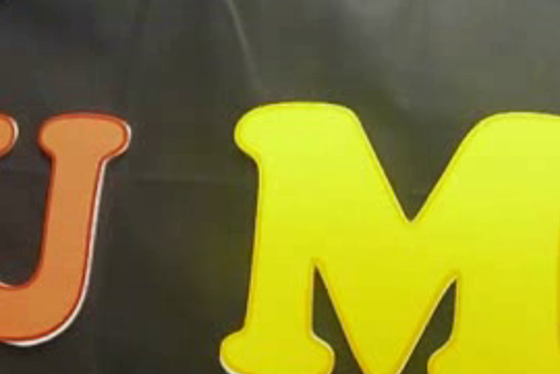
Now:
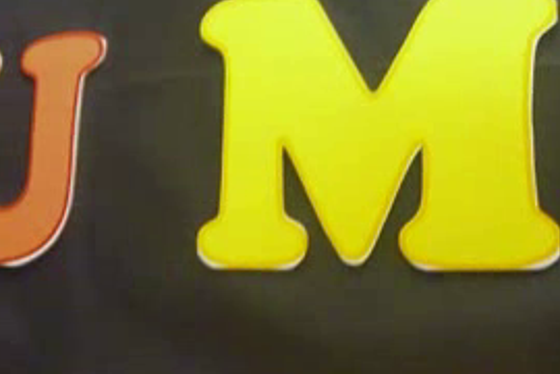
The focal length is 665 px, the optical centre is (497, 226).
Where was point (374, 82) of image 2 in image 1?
[411, 210]
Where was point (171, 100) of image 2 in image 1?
[198, 203]
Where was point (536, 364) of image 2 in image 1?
out of view
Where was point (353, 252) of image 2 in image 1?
out of view
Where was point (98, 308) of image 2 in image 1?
out of view
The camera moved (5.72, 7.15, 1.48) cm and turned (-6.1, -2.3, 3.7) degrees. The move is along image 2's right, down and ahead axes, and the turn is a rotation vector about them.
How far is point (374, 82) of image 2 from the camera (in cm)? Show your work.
In image 1: (411, 210)
Lens distortion: too large to triangulate
Depth ≈ 62.4 cm
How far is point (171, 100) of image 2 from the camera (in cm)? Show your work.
In image 1: (198, 203)
Lens distortion: too large to triangulate
Depth ≈ 62.5 cm
